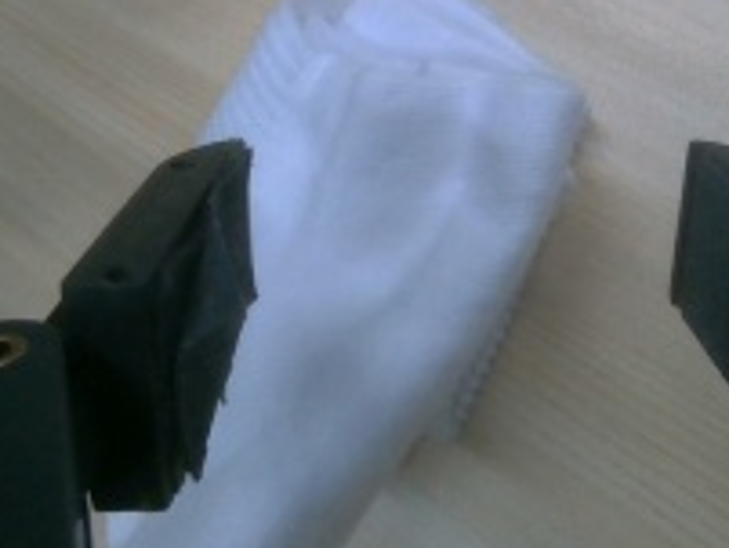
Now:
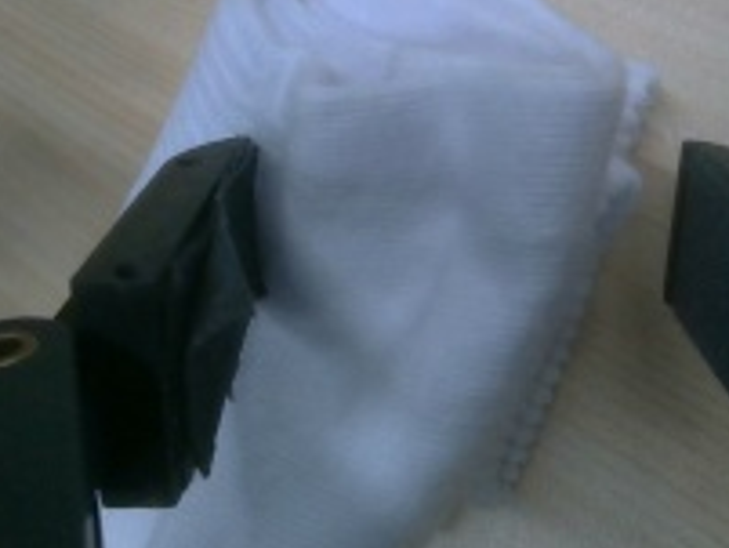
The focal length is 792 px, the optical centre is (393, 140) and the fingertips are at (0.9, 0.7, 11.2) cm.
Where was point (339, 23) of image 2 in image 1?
[364, 43]
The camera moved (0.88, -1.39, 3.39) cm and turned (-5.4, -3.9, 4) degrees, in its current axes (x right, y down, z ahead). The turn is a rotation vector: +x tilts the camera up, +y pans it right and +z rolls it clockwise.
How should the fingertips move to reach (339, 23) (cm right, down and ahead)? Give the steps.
In image 1: (364, 43)
Lens distortion: small
Corrected for the turn = (364, 43) rotated by (5.4, 3.9, -4) degrees = (408, -33)
Parallax in x = 408 - 339 = 69 px
Pixels from centre = 408 - 393 = 15 px
Depth = (focal length * move right - pixels from centre * move ahead) / parallax = (792 * 0.88 - 15 * 3.39) / 69 = (696.96 - 50.85) / 69 = 646.11 / 69 = 9.4 cm
Right of the camera = (x - centre x) * depth / focal length = (339 - 393) * 9.4 / 792 = -0.6 cm
Down from the camera = (y - centre y) * depth / focal length = (23 - 140) * 9.4 / 792 = -1.4 cm
Offset = (right, down, depth) - fingertips = (-0.6, -1.4, 9.4) - (0.9, 0.7, 11.2) = (-1.5, -2.1, -1.8) cm
Would the fingertips close on that exact spot? no
